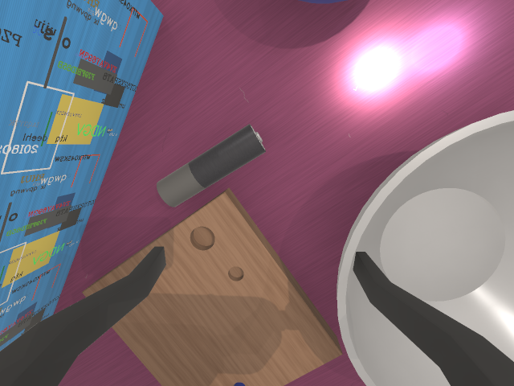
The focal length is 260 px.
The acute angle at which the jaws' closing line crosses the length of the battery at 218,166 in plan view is 32°.
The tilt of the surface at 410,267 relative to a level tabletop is 0°.
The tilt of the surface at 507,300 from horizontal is 48°.
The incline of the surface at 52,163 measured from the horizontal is 90°.
